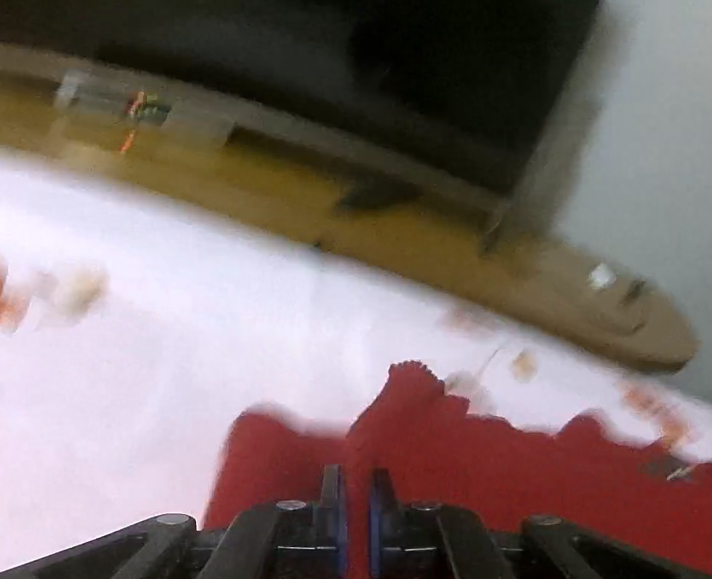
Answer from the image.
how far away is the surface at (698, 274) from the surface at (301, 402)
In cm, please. 118.0 cm
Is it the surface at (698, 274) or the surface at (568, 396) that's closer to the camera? the surface at (568, 396)
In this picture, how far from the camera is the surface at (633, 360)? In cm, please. 68.1 cm
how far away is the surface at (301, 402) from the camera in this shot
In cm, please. 20.7 cm
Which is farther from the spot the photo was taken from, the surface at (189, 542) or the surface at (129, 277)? the surface at (129, 277)
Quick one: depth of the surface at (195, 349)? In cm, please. 21.0 cm
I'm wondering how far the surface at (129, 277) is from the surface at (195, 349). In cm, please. 5.5 cm
